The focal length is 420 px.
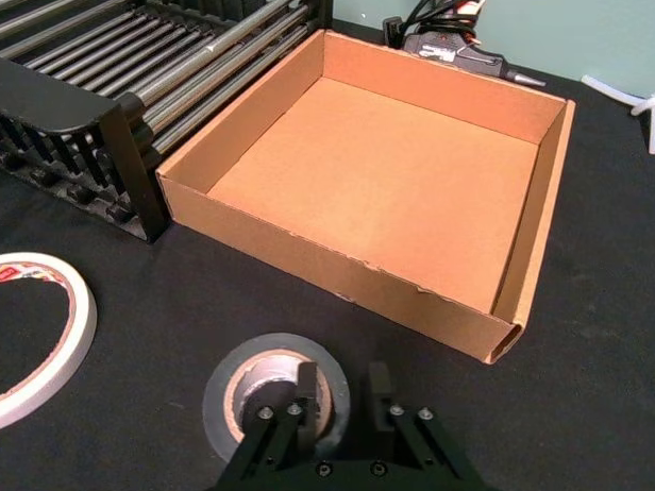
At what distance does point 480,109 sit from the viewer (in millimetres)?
322

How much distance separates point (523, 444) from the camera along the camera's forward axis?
18.3 centimetres

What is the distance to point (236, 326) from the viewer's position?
0.703ft

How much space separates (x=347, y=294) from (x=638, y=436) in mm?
148

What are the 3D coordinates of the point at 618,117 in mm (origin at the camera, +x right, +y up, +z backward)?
(243, 107, -348)

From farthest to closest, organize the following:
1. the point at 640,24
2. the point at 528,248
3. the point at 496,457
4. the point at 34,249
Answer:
the point at 640,24 > the point at 34,249 > the point at 528,248 > the point at 496,457

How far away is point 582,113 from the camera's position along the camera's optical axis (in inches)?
13.80

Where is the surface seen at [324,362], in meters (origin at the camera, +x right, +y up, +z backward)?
(-0.001, -0.052, -0.185)

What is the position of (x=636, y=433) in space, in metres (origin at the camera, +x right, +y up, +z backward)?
(0.141, -0.086, -0.188)

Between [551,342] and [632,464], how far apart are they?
0.060 m

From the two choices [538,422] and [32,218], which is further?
[32,218]

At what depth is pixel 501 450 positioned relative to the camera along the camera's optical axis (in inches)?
7.15

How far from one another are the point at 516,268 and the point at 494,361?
5.0 centimetres

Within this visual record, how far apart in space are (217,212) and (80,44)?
26.8 centimetres

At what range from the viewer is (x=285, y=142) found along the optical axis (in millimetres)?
306

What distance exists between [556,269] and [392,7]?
309mm

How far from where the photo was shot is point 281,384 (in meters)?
0.189

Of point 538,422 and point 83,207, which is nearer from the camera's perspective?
point 538,422

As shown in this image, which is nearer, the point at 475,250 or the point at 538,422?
the point at 538,422

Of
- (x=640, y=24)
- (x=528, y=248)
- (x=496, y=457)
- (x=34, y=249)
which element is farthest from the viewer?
(x=640, y=24)

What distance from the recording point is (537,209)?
0.772 feet

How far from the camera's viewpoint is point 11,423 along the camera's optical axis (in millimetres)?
180

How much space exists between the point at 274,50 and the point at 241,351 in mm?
221
